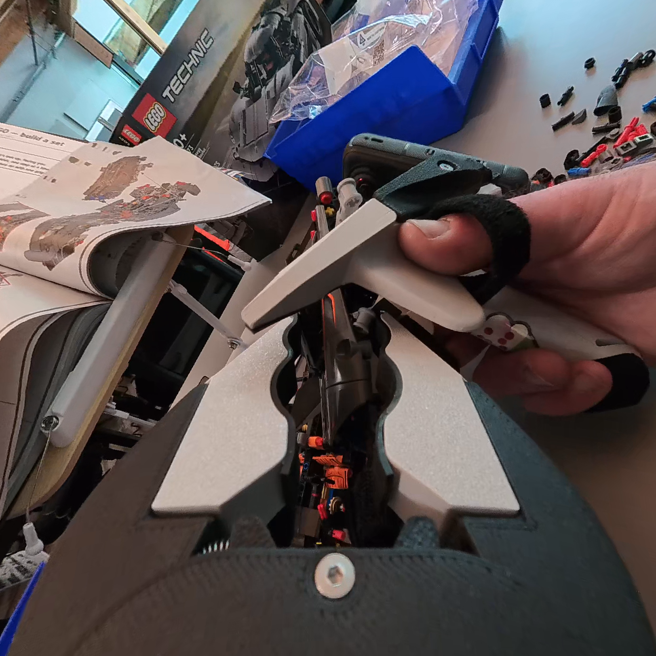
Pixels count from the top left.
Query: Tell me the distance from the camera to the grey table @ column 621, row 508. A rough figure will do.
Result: 144 millimeters from the camera.
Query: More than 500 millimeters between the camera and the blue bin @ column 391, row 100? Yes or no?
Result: No
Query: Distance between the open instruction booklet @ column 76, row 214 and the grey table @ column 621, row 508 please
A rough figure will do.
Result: Estimated: 464 millimeters.
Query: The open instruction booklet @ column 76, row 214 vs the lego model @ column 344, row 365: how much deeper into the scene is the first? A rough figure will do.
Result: 210 millimeters more distance.
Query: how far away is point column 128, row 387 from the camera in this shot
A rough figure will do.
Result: Roughly 1837 millimeters.
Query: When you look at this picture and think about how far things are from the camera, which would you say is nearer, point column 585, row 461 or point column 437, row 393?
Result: It's point column 437, row 393.
